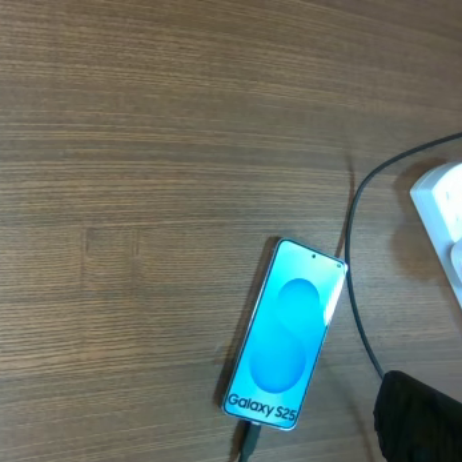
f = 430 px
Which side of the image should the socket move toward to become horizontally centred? Left.
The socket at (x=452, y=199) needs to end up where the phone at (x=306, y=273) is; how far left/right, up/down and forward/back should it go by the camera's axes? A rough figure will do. 14 centimeters to the left, 6 centimeters down, 2 centimeters back.
